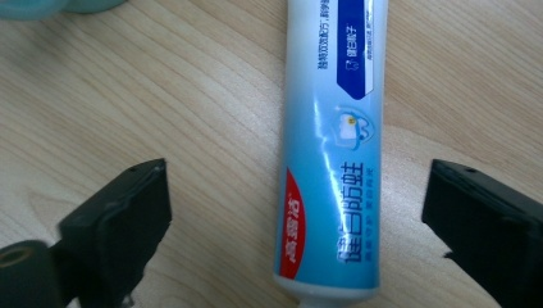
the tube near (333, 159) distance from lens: 9.6 centimeters
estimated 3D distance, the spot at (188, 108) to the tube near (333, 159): 7.5 centimeters
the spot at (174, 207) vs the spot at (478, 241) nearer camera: The spot at (478, 241)
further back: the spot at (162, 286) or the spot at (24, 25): The spot at (24, 25)
